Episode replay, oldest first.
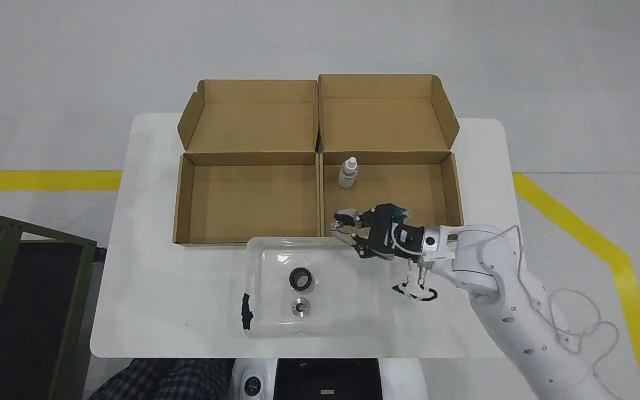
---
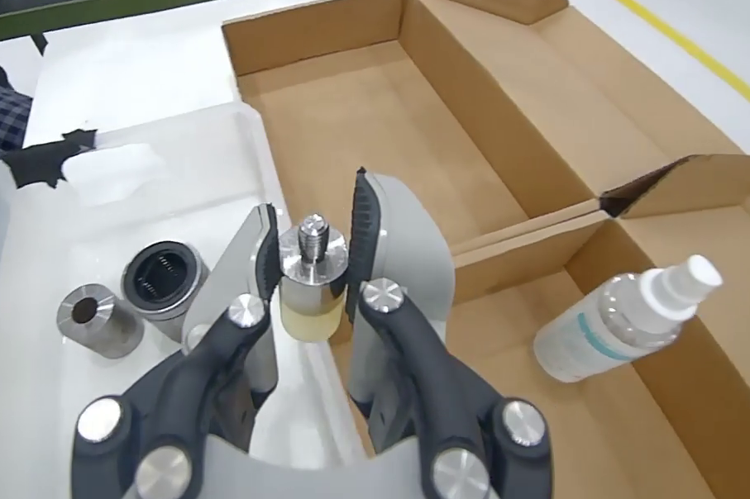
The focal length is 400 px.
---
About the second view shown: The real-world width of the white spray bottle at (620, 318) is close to 41 mm.
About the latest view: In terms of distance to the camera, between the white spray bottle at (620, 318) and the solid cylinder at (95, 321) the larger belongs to the solid cylinder.
